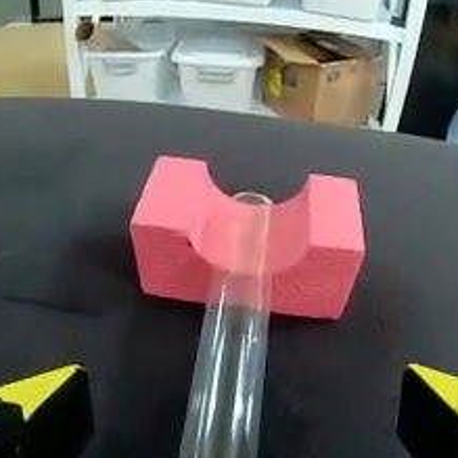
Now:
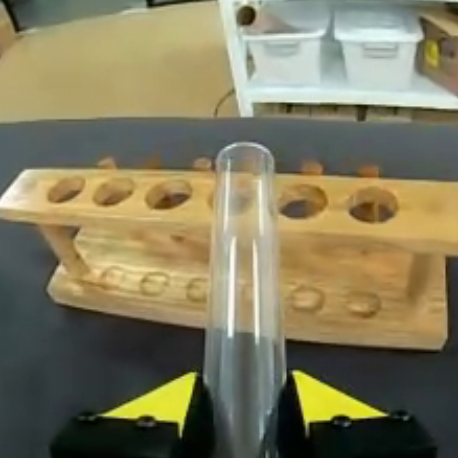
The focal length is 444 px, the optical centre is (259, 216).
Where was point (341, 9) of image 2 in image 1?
[190, 32]
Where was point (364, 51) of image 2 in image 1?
[200, 74]
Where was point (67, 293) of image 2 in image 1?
out of view
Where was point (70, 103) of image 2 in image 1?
out of view
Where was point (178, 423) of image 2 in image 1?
on the gripper
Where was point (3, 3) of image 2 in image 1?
out of view
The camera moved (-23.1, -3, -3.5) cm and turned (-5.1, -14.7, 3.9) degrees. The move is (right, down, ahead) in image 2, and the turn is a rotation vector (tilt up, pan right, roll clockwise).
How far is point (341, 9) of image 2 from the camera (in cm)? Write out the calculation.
Match in image 1: (190, 32)
Lens distortion: too large to triangulate
Depth by eye: about 152.3 cm
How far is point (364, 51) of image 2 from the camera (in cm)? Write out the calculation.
Match in image 1: (200, 74)
Lens distortion: too large to triangulate
Depth by eye: about 140.0 cm
